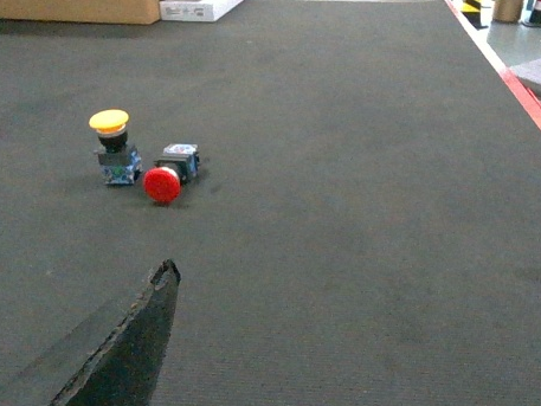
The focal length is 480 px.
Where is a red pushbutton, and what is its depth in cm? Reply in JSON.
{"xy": [162, 186], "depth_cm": 48.9}
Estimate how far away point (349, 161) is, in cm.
59.0
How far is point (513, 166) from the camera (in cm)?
58.9
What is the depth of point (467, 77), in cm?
86.9
